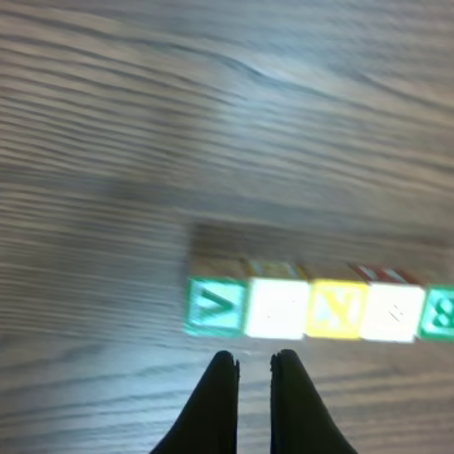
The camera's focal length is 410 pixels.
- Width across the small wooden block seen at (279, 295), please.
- Side to side, the width of the small wooden block seen at (279, 295) is about 3.0 cm.
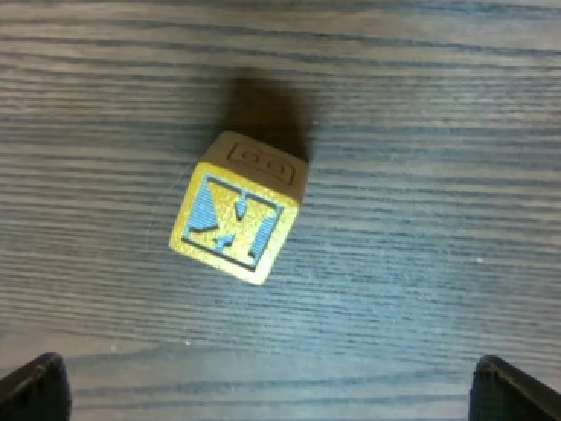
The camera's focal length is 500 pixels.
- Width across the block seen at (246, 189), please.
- Side to side, the width of the block seen at (246, 189) is about 2.9 cm.
